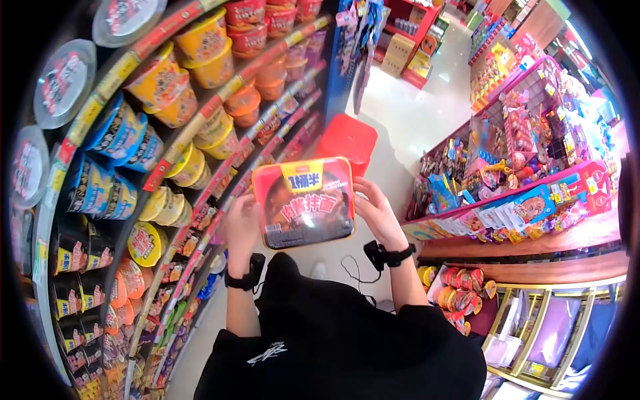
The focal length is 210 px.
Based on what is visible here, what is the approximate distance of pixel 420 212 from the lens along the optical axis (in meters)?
1.318

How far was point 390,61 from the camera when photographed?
5.420ft

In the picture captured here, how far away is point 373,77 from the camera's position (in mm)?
1969

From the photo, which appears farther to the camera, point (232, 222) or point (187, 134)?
point (187, 134)

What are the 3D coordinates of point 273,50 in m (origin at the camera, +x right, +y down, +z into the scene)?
(-0.151, -0.472, 0.487)

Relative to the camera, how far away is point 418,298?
371 millimetres

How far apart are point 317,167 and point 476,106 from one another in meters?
2.577

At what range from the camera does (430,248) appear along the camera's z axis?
1.388 metres

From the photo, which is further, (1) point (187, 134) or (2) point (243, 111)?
(2) point (243, 111)

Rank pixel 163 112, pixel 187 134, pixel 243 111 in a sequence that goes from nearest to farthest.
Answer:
pixel 163 112, pixel 187 134, pixel 243 111

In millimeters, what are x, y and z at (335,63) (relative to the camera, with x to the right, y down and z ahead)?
(59, -676, 820)

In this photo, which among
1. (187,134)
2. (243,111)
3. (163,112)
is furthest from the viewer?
(243,111)

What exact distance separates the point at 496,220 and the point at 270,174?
32.00 inches

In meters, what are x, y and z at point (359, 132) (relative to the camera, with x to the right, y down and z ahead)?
(0.205, -0.398, 1.085)

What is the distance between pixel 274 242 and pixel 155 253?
439 mm

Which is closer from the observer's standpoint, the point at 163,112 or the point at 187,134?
the point at 163,112

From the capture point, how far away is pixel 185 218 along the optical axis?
56.4 cm

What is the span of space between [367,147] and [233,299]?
40.90 inches

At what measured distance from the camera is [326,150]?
104.1 centimetres

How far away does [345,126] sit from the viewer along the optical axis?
106.9cm

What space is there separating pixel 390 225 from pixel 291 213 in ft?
0.623

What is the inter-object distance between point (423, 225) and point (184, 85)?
1.302 meters

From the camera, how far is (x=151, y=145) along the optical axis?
1.066ft
